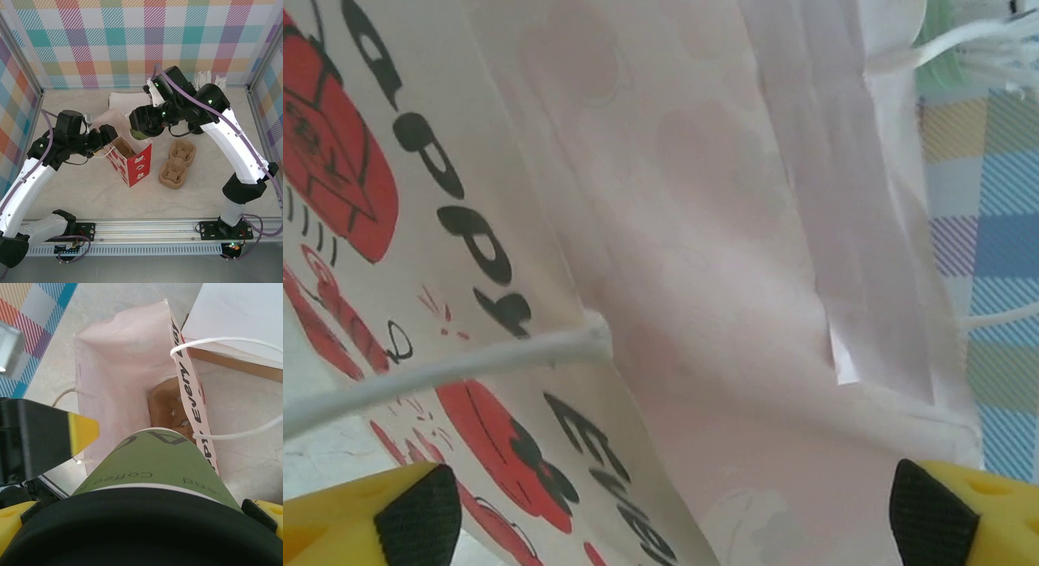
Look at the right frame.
Question: How far does the camera sit from the spot at x=984, y=280 in centimetres?
Answer: 72.9 cm.

Question: Say whether the spot at x=804, y=371 is located less than 17 cm from the camera that shot this. (Y/N)
Answer: N

Question: What is the depth value of the spot at x=941, y=226 in centimetres?
Answer: Maybe 77.9 cm.

Question: Can you tell me whether the spot at x=1025, y=28 or the spot at x=817, y=24 is closer to the camera?
Answer: The spot at x=817, y=24 is nearer.

Question: Can you tell how far the spot at x=840, y=323 is from the camera in centimetres?
Answer: Somewhere near 21.0 cm.

Question: Give me the depth of the spot at x=725, y=30. I need it in centimetres.
Answer: The depth is 15.0 cm.

